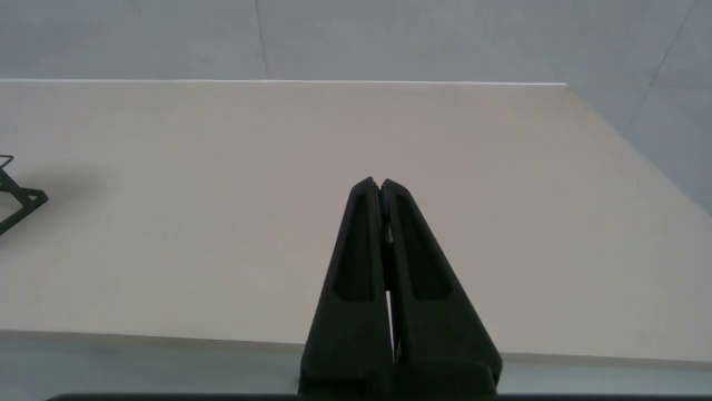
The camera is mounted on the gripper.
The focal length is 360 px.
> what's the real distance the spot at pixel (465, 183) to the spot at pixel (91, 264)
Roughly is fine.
About 18 in apart.
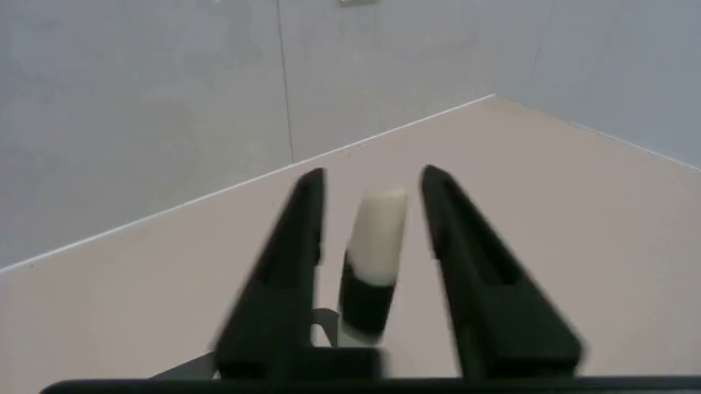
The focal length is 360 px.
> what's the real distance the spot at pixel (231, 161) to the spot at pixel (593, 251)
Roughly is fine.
About 24 in apart.
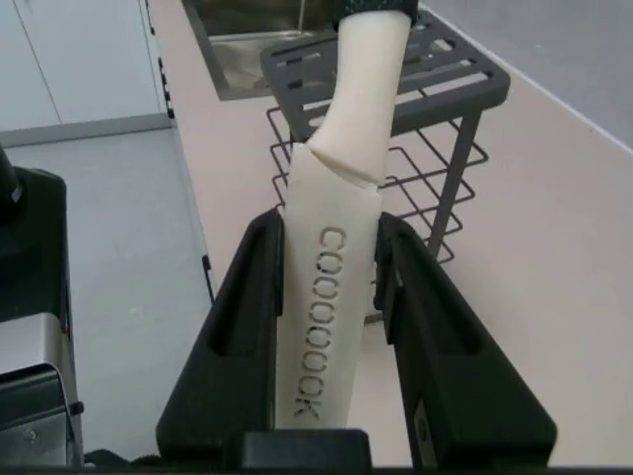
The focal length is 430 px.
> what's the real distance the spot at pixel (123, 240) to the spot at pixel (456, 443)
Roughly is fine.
About 57 in apart.
